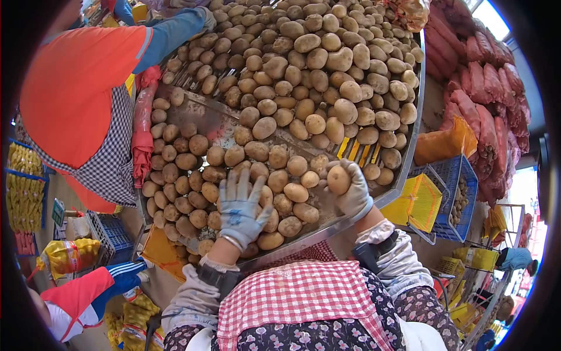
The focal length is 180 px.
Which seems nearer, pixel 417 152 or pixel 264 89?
pixel 264 89

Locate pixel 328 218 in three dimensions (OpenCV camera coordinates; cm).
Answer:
(13.7, 10.1, 46.1)

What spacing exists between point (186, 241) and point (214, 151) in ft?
0.927

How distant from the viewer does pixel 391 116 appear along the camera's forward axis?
37.4 centimetres

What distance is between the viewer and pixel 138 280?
1.044 metres

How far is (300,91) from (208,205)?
40.1cm

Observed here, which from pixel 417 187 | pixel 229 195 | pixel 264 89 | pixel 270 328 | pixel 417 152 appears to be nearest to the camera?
pixel 270 328

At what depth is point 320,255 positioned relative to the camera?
1.929ft

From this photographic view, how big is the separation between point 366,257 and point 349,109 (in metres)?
0.324

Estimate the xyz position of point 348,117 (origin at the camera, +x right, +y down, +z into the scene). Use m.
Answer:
(0.166, -0.148, 0.383)

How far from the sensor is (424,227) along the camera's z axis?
20.61 inches

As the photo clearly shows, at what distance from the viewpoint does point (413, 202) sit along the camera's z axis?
20.87 inches

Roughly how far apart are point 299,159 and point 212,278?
0.326m

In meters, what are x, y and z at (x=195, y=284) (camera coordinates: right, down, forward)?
(-0.159, 0.201, 0.278)

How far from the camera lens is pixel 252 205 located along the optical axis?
0.374m

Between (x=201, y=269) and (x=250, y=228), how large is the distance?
0.138 m

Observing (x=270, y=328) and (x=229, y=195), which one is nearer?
(x=270, y=328)

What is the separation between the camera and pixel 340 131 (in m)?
0.430

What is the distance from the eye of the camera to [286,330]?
157 mm

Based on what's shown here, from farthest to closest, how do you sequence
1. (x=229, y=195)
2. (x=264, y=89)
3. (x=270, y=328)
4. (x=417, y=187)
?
(x=417, y=187)
(x=264, y=89)
(x=229, y=195)
(x=270, y=328)

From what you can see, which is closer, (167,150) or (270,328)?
(270,328)

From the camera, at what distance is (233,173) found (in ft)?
1.277

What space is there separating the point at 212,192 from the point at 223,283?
0.230m
